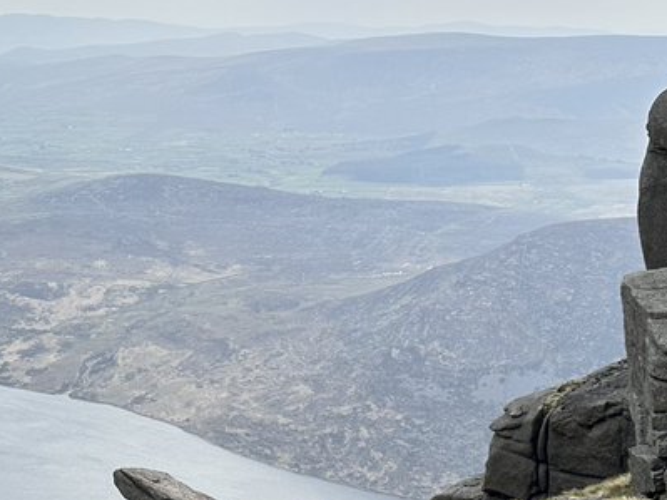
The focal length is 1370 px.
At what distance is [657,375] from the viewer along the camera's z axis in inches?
1506

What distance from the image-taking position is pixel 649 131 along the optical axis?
52796 mm

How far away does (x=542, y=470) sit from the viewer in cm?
4485

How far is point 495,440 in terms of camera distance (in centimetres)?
4627

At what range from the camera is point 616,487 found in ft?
129

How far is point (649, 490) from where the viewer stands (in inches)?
1453

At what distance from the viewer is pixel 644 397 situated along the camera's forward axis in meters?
39.2

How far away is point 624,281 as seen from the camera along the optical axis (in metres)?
42.5
